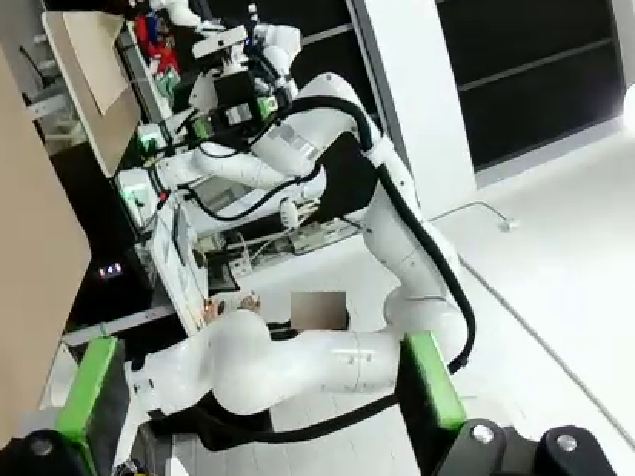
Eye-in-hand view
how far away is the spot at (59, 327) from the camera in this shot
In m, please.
about 0.722 m
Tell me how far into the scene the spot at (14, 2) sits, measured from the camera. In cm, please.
about 336.9 cm
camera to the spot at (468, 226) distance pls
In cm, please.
about 473.6 cm
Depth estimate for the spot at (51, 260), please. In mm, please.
about 779 mm
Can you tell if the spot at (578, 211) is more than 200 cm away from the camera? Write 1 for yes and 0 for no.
1
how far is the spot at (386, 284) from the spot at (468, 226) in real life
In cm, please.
about 92.1 cm
